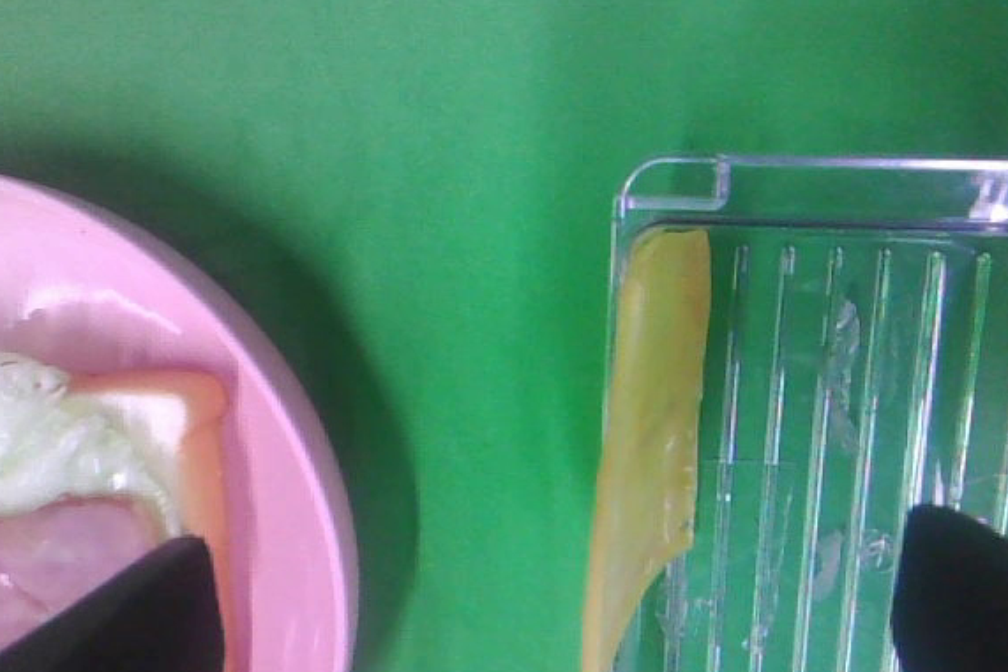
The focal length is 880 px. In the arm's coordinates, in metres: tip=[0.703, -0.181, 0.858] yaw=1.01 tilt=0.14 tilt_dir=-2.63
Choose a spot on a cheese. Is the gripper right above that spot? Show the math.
Cheese: at (646, 441)
Where the gripper would land: (585, 348)
Error right in the image ≈ 0.016 m
Error up in the image ≈ -0.007 m
Image right, in the arm's axes = (cos(yaw), sin(yaw)) = (cos(1.01), sin(1.01)) = (0.532, 0.847)
Image up, in the arm's axes = (-sin(yaw), cos(yaw)) = (-0.847, 0.532)
Move = error right * image right + error up * image up = 0.016 * (0.532, 0.847) + (-0.007) * (-0.847, 0.532) = (0.014, 0.010) m
Goal = tip + move = (0.703, -0.181) + (0.014, 0.010) = (0.717, -0.171) m
Distance to move = sqrt(0.014^2 + 0.010^2) = 0.017 m
Lined up (within 0.02 m)? 0.017 < 0.02, so yes
